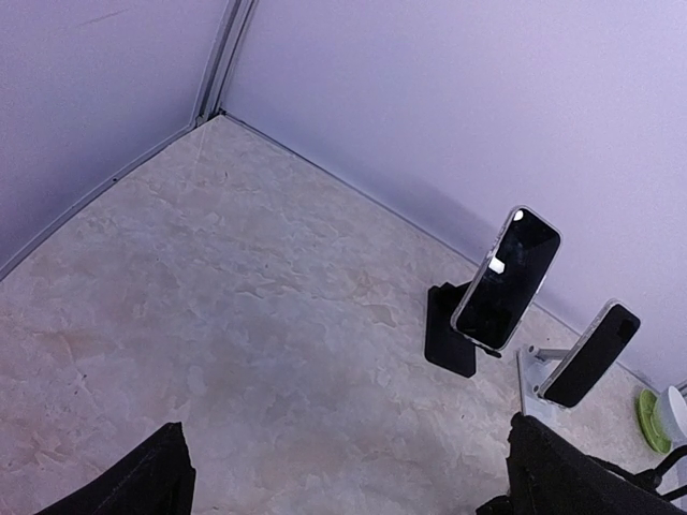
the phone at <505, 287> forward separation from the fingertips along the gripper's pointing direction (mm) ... 257
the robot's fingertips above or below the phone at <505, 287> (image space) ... below
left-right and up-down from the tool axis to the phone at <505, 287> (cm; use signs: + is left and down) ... (-16.7, 10.3)
